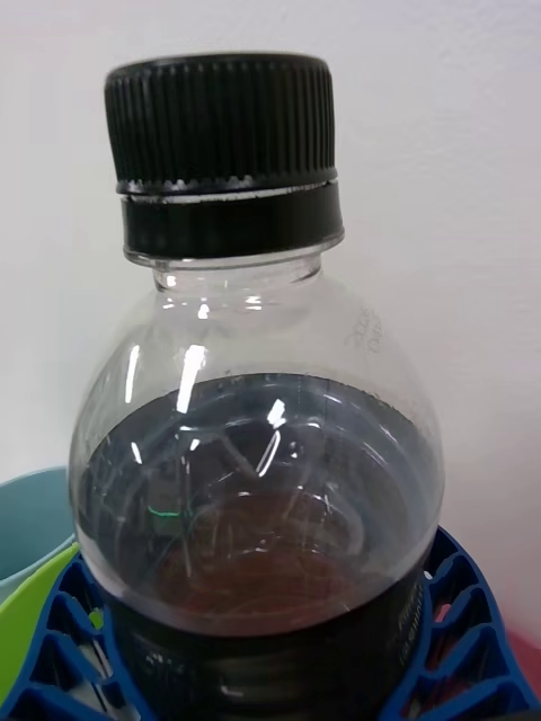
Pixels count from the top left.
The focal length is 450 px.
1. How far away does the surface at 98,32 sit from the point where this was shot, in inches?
I'd say 9.9 inches.
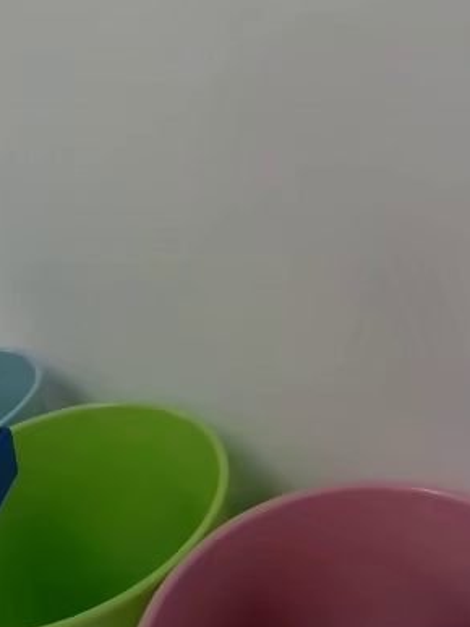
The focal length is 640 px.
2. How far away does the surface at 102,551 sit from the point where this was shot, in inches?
I'd say 16.3 inches.
